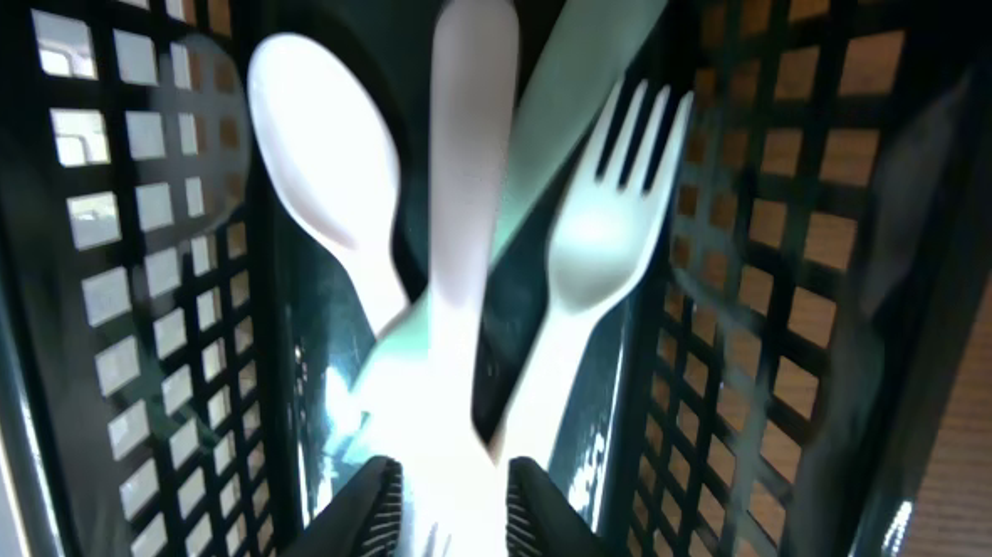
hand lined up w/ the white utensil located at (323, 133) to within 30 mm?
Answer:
No.
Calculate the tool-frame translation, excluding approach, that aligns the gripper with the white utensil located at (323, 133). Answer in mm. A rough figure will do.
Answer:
32 mm to the left, then 53 mm up.
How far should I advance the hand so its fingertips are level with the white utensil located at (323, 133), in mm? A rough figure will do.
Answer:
About 67 mm.
